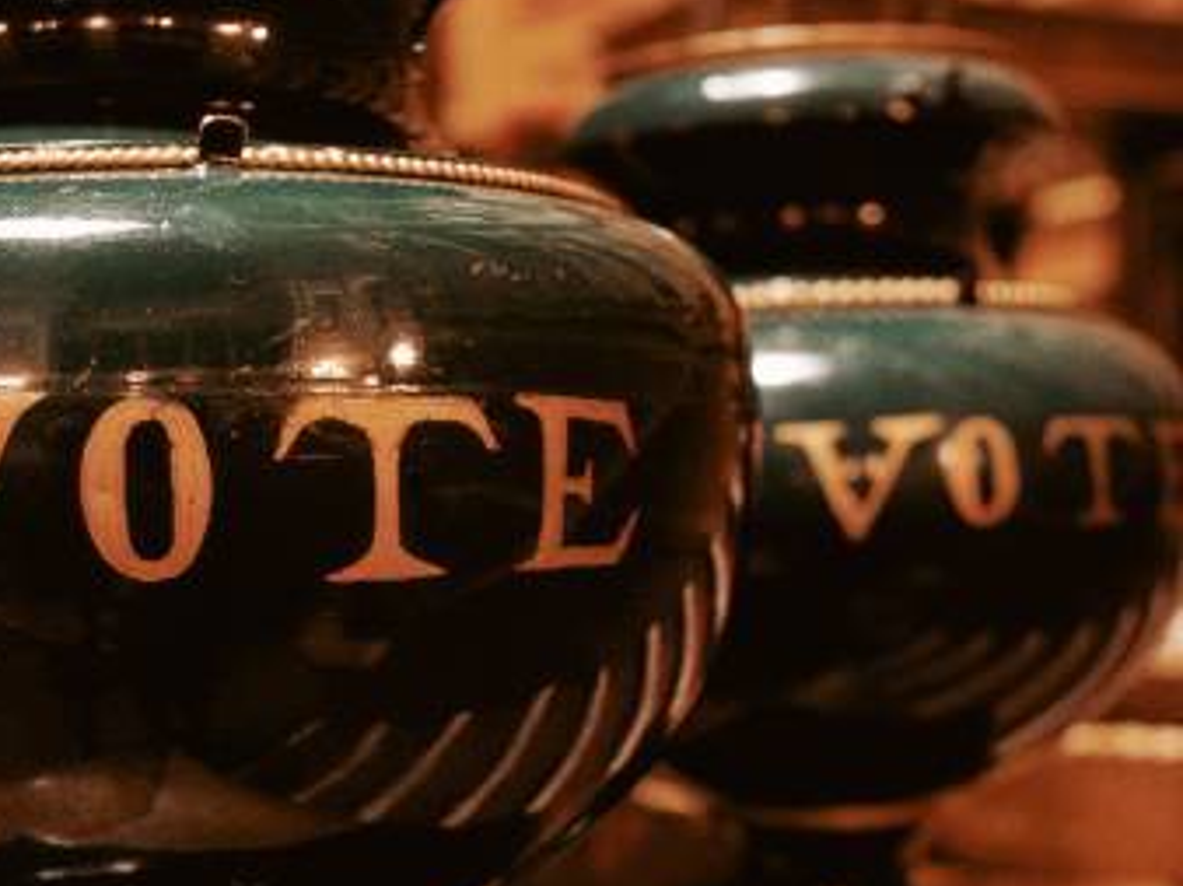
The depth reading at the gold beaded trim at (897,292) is 115.4cm.
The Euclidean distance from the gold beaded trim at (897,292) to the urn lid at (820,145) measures 5.6cm.
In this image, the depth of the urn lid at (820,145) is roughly 116.0cm.
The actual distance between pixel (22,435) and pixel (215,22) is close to 15.1cm.
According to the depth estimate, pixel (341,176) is 86.6cm from the camera.
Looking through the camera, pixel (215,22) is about 90.6cm away.
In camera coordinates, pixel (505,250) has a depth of 85.5cm.
